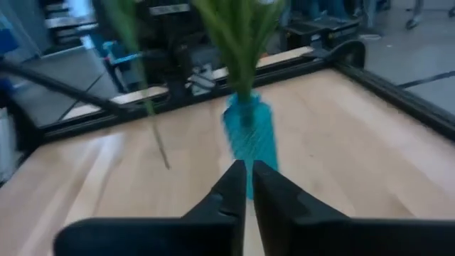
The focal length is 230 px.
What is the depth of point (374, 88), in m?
0.414
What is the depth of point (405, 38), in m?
2.650
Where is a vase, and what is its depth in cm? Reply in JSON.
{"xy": [247, 116], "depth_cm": 22.2}
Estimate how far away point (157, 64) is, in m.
0.476
